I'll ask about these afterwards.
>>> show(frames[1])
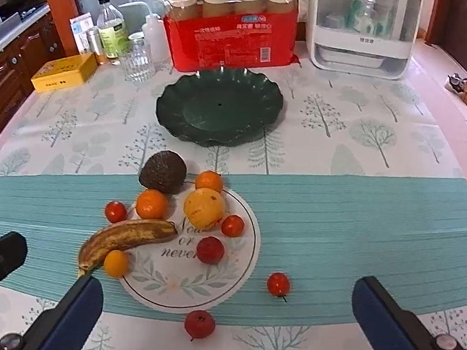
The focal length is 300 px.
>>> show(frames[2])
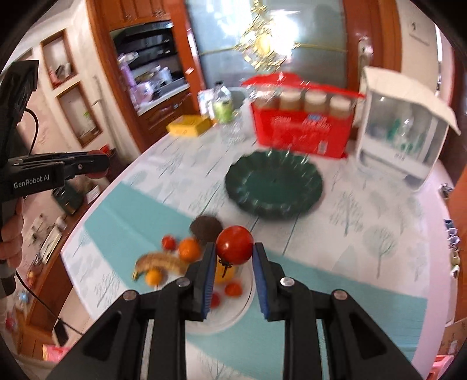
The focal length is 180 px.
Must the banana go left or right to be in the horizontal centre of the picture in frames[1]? Right
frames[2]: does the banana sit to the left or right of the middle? Left
